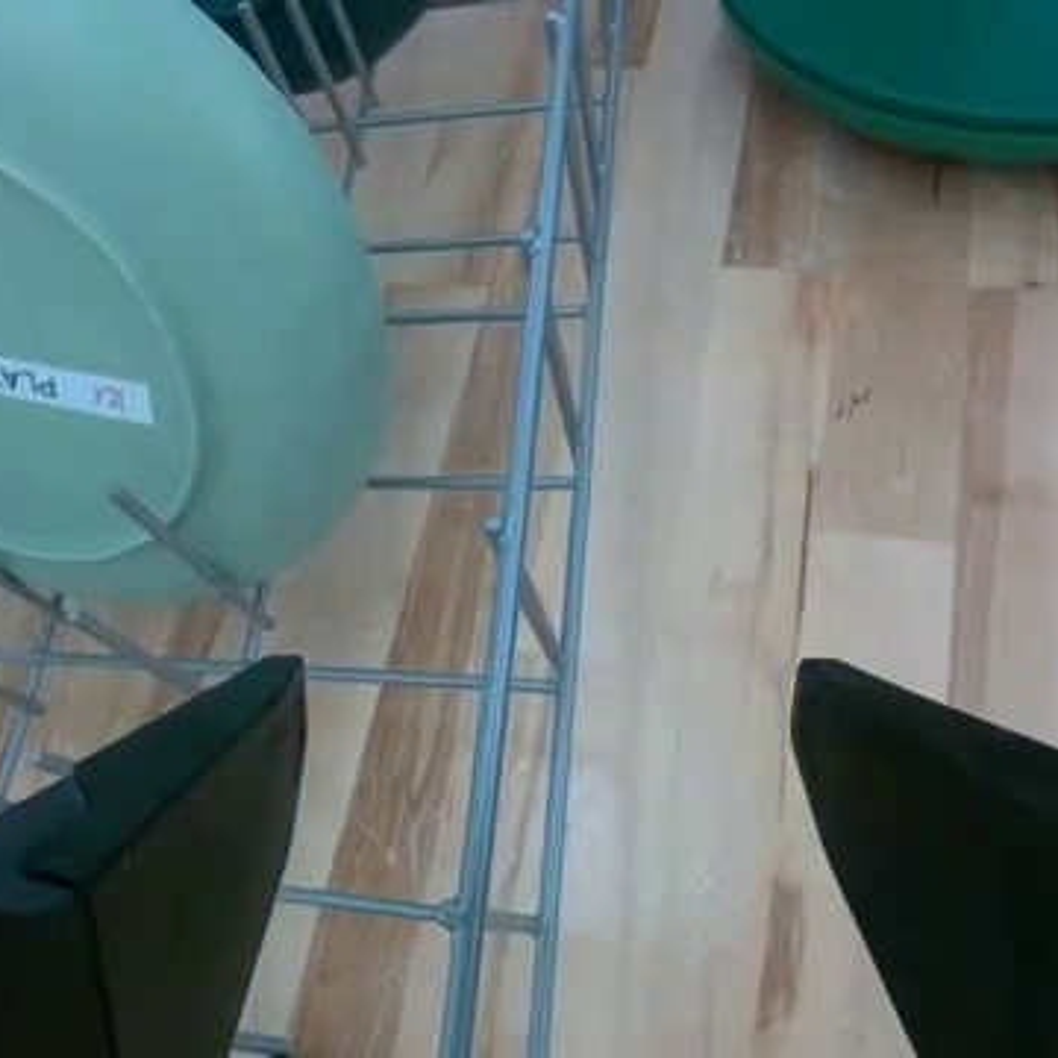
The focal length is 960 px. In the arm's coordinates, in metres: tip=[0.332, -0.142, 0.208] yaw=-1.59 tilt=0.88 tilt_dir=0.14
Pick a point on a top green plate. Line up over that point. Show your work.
Top green plate: at (27, 251)
Where the gripper would land: (627, 935)
Error right in the image ≈ -0.111 m
Error up in the image ≈ 0.120 m
Image right, in the arm's axes = (cos(yaw), sin(yaw)) = (cos(-1.59), sin(-1.59)) = (-0.019, -1.000)
Image up, in the arm's axes = (-sin(yaw), cos(yaw)) = (1.000, -0.019)
Move = error right × image right + error up × image up = -0.111 × (-0.019, -1.000) + 0.120 × (1.000, -0.019) = (0.122, 0.109) m
Goal = tip + move = (0.332, -0.142) + (0.122, 0.109) = (0.454, -0.033) m
Distance to move = √(0.122² + 0.109²) = 0.164 m
Lined up before moving (within 0.02 m)? 0.164 ≥ 0.02, so no
